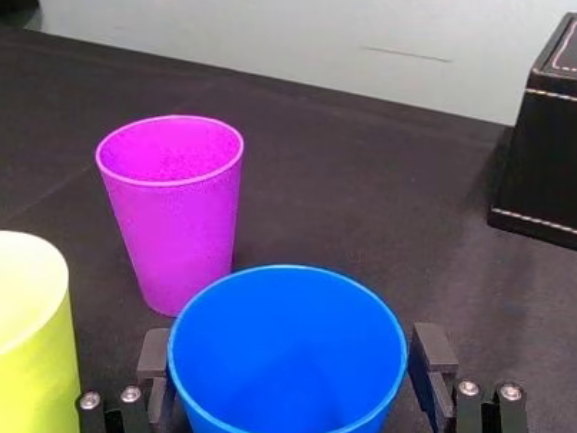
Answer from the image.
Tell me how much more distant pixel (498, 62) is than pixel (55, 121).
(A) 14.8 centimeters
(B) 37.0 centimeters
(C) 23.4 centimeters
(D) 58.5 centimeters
(C) 23.4 centimeters

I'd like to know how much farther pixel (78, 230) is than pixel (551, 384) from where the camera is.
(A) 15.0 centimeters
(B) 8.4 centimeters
(B) 8.4 centimeters

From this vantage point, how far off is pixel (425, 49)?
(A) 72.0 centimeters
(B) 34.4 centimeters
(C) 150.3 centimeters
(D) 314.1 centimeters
(A) 72.0 centimeters

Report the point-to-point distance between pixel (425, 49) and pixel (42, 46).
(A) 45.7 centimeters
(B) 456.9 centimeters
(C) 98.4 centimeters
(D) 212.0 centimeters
(A) 45.7 centimeters

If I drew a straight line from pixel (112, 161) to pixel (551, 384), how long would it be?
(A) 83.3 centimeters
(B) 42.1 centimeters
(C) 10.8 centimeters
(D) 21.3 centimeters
(D) 21.3 centimeters

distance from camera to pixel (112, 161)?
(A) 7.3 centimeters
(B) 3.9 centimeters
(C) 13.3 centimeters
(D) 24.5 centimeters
(D) 24.5 centimeters

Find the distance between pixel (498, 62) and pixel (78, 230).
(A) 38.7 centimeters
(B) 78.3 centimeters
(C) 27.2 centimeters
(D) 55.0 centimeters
(D) 55.0 centimeters

